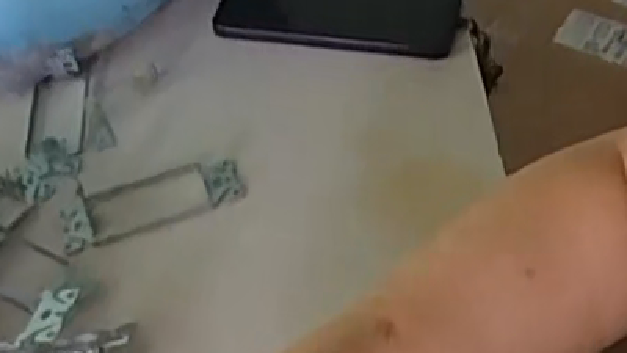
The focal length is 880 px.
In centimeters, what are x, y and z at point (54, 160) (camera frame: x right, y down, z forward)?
(-15.9, -0.9, 55.2)

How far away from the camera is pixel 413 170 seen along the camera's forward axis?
52.5 cm

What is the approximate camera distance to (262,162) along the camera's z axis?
0.54 m

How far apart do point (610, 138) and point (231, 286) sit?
0.22 meters

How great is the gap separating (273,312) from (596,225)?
7.44 inches

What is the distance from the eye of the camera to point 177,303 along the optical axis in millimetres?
484

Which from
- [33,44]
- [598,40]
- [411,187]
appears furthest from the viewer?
[598,40]

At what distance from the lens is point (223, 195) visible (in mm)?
521

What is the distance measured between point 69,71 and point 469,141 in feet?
0.89

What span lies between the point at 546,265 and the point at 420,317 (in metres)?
0.07

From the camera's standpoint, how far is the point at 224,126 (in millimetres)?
559

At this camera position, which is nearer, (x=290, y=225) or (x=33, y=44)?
(x=290, y=225)

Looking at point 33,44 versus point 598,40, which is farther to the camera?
point 598,40

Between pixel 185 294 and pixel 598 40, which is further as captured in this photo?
pixel 598 40

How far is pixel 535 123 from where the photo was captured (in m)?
1.07

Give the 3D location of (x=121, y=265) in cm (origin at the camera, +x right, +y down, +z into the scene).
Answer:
(-10.6, 5.0, 49.7)

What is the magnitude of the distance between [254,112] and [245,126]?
0.038 ft

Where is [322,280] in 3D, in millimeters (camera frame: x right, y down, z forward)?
(5, 59, 496)

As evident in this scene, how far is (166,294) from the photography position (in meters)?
0.49

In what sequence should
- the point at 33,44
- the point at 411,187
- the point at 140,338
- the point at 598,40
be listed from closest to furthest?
the point at 140,338 → the point at 411,187 → the point at 33,44 → the point at 598,40

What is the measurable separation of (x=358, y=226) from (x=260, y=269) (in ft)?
0.20

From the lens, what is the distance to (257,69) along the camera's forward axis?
58.1 centimetres

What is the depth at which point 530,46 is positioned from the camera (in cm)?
111.3
